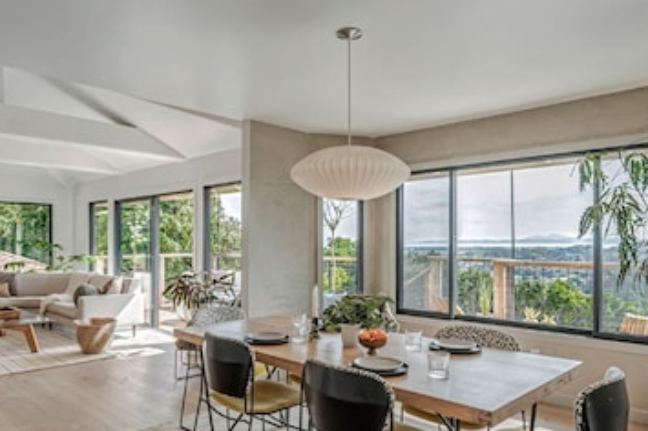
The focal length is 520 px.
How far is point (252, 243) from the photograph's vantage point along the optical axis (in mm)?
5006

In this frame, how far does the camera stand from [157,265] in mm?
8158

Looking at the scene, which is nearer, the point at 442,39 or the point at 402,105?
the point at 442,39

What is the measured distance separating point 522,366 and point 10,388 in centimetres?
439

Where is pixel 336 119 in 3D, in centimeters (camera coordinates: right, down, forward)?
(11, -90, 503)

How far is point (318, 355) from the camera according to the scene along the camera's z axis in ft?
8.78

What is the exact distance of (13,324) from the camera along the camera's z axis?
5.98 m

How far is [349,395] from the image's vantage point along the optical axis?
1973mm

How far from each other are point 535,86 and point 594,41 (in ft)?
2.79

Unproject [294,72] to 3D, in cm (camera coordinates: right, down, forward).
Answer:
(-22, -99, 371)

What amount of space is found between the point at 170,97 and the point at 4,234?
6.88 meters

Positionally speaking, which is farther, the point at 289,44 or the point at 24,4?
the point at 289,44

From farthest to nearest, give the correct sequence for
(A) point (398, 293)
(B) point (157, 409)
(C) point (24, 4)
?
(A) point (398, 293), (B) point (157, 409), (C) point (24, 4)

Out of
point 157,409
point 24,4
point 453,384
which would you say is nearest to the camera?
point 453,384

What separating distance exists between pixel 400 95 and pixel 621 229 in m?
1.84

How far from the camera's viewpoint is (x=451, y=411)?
1.90 m

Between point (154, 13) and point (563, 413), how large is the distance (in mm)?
4036

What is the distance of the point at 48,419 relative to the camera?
3732 millimetres

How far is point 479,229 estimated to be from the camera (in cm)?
502

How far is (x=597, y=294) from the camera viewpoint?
13.9 feet

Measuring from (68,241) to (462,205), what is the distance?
7.94m

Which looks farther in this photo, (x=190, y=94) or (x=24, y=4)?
(x=190, y=94)

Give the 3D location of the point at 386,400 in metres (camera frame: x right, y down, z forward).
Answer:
(0.22, 0.68, 1.90)
